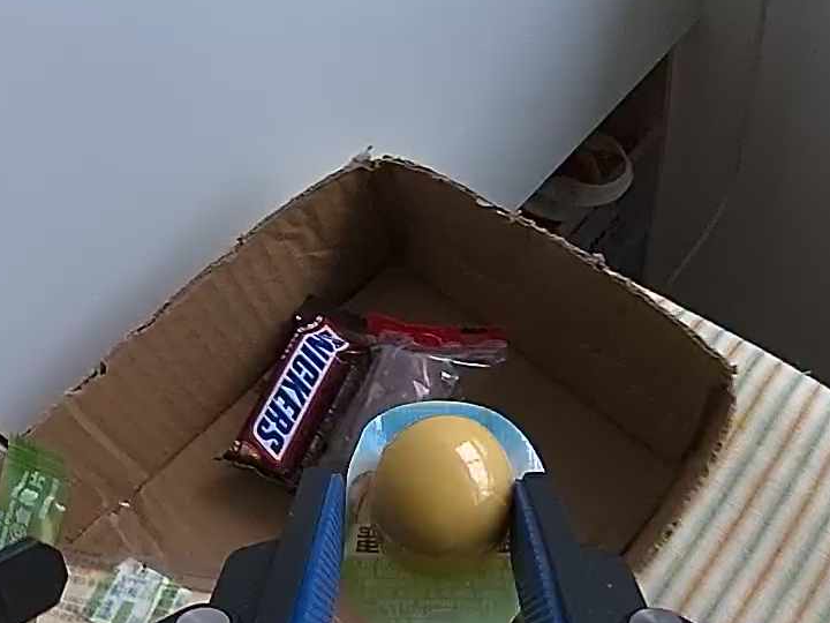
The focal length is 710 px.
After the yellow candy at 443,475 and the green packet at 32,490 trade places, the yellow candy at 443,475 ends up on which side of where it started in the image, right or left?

left

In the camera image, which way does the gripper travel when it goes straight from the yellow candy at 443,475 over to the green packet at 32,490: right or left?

left

